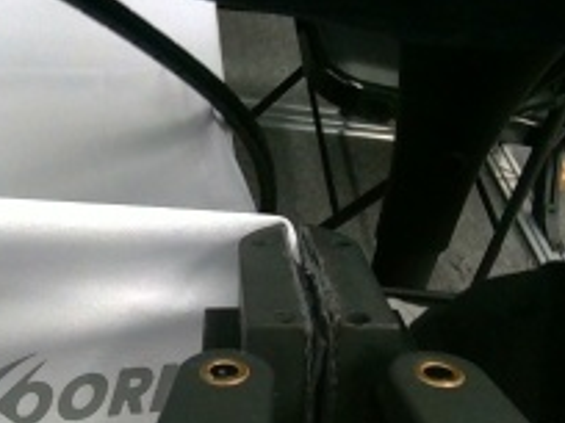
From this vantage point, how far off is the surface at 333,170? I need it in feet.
4.3 ft
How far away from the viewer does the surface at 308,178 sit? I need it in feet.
4.2 ft
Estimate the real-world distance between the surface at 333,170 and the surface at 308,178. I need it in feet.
0.2 ft
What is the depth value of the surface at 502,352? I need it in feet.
1.0 ft
